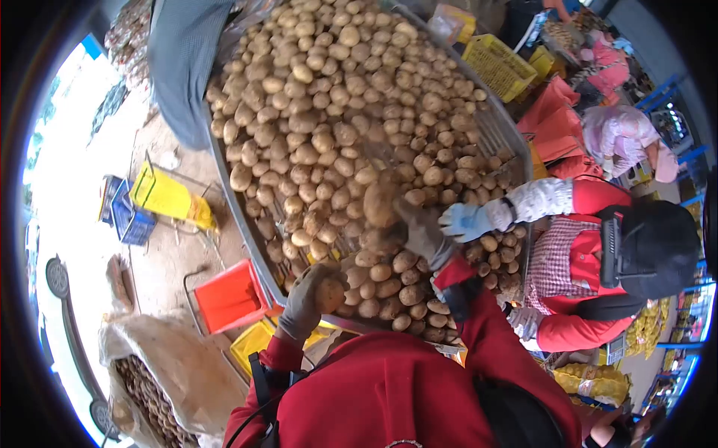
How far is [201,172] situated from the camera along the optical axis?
1.400 m

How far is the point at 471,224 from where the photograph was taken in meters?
0.546

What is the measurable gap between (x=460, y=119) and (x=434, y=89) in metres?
0.148

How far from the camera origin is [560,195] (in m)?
0.444

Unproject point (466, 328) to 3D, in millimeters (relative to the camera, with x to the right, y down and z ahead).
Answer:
(172, 192, 363)

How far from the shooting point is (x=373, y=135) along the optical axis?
0.665 meters

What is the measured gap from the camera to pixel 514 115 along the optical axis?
1.993 metres

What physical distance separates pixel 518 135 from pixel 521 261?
0.469 m

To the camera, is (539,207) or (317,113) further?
(317,113)

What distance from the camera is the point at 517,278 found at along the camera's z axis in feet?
2.136

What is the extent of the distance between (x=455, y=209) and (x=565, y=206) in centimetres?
31.6

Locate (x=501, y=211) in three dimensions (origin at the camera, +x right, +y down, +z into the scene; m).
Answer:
(0.321, -0.032, 0.508)

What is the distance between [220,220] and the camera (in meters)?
1.393

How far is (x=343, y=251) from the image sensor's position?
2.086 feet

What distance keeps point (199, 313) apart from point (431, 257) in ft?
2.667

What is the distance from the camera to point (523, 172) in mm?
716

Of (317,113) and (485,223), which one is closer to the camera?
(485,223)

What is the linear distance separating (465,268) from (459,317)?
94 millimetres

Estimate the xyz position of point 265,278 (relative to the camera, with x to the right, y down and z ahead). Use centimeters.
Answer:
(-28.0, 14.4, 54.7)

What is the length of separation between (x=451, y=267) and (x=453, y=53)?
3.013ft
